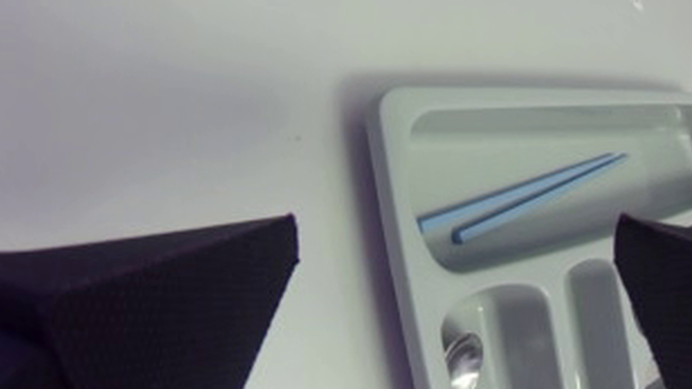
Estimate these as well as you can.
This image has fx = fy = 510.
what is distance between the point at (142, 102) and the drawer organizer seen at (383, 178) 10.4 cm
what is distance between the point at (214, 61) and the point at (311, 48) 4.9 cm
what is distance between the point at (580, 291) and the point at (48, 203) 25.7 cm
what is distance between the point at (544, 225) and the point at (524, 106) 7.9 cm
Guess how far the drawer organizer seen at (383, 178) is from the lens. 20.8 cm
how much further is the point at (524, 106) than the point at (48, 203) from the cam 6.4 cm
Tell me the distance between the camera and the point at (544, 225). 27.7 cm
distance from camera to the point at (580, 291)? 25.5 cm
